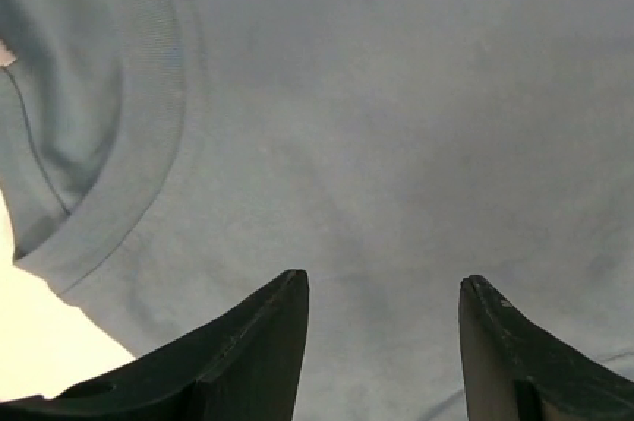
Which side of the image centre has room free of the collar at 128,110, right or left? right
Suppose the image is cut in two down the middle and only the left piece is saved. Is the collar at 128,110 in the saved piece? yes
